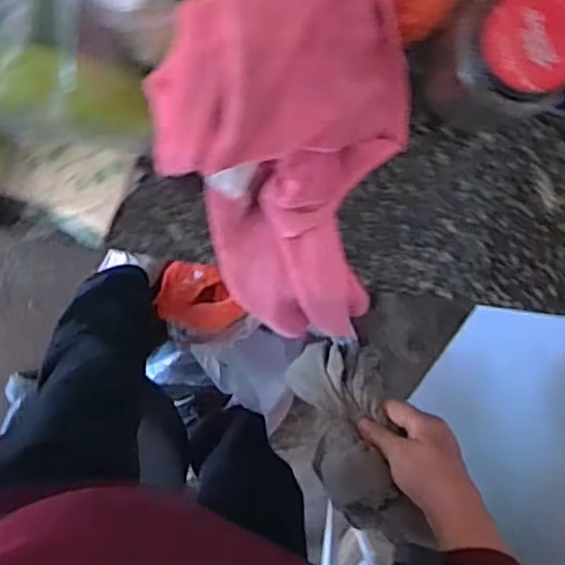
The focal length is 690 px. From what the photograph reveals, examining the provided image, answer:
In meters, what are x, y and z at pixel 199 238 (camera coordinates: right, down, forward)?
(-0.065, -0.034, 0.531)

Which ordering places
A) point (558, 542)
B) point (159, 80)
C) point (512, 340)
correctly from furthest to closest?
point (512, 340), point (558, 542), point (159, 80)

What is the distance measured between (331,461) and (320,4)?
1.305 ft

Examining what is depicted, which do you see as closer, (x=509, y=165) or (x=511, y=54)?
(x=511, y=54)

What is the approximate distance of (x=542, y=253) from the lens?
0.56 metres

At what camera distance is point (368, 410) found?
632mm

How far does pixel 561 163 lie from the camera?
1.823 feet

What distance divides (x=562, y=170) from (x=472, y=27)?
17.5 cm

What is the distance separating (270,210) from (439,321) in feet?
2.96

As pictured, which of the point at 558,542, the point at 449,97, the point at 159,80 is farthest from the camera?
the point at 558,542

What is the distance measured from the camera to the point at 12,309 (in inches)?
49.85

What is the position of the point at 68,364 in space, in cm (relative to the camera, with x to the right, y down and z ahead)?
(-26.0, 9.9, 82.7)

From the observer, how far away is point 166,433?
109.4 cm

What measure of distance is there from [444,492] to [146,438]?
591mm

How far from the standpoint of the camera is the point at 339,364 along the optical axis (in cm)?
65.8

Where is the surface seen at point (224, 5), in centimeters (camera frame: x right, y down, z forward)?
(-3.2, -15.0, 36.5)

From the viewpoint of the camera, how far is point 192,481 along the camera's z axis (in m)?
1.14

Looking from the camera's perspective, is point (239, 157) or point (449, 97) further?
point (449, 97)

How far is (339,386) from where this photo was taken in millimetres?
647

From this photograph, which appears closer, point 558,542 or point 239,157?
point 239,157

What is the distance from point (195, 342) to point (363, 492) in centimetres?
62.7

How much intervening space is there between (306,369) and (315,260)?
179 mm

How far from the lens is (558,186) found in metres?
0.56
